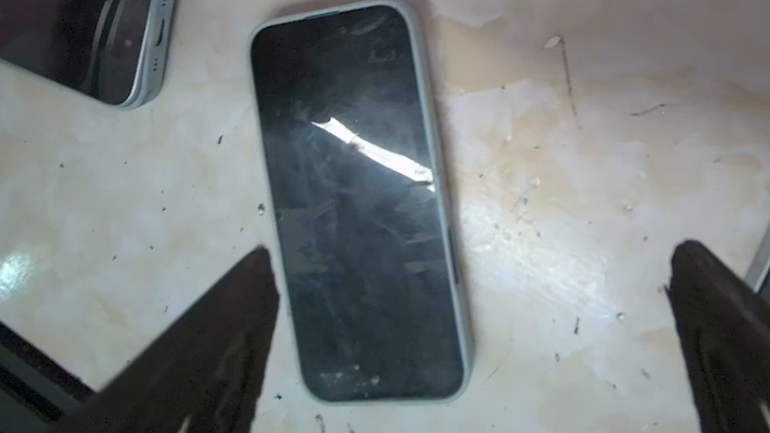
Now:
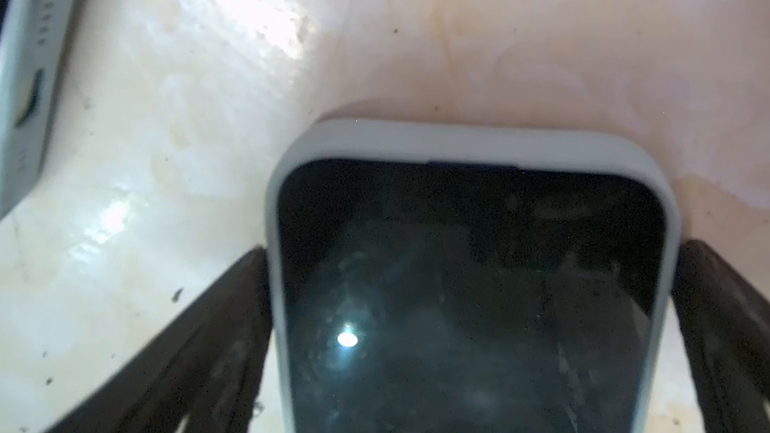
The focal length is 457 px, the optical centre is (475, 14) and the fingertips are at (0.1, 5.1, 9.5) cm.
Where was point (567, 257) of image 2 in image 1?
[371, 53]
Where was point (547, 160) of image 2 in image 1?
[351, 6]
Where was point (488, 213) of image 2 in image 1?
[333, 38]
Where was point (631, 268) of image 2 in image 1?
[401, 52]
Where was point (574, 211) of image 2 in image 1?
[368, 28]
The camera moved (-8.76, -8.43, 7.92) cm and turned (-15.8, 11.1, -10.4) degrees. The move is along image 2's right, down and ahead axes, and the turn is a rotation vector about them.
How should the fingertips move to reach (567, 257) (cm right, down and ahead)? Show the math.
In image 1: (371, 53)
Lens distortion: small
Without the rotation = (371, 53) rotated by (15.8, -11.1, 10.4) degrees = (275, -106)
Disparity in y = -106 - 257 = -363 px
Pixels from centre = -106 - 14 = -120 px
Depth = (focal length × move down - pixels from centre × move ahead) / disparity = (457 × (-8.43) - (-120) × 7.92) / (-363) = (-3852.51 - (-950.4)) / (-363) = -2902.11 / (-363) = 8.0 cm
Right of the camera ≈ 1.6 cm
Down from the camera ≈ 4.0 cm
Offset = (right, down, depth) - fingertips = (1.6, 4.0, 8.0) - (0.1, 5.1, 9.5) = (1.5, -1.1, -1.5) cm
Between the fingers? maybe
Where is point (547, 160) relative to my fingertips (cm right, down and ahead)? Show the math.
In image 1: (351, 6)
Lens distortion: small
Without the rotation = (351, 6) rotated by (15.8, -11.1, 10.4) degrees = (256, -164)
Disparity in y = -164 - 160 = -324 px
Pixels from centre = -164 - 14 = -178 px
Depth = (focal length × move down - pixels from centre × move ahead) / disparity = (457 × (-8.43) - (-178) × 7.92) / (-324) = (-3852.51 - (-1409.76)) / (-324) = -2442.75 / (-324) = 7.5 cm
Right of the camera ≈ 1.2 cm
Down from the camera ≈ 2.2 cm
Offset = (right, down, depth) - fingertips = (1.2, 2.2, 7.5) - (0.1, 5.1, 9.5) = (1.1, -2.9, -2.0) cm
Between the fingers? no
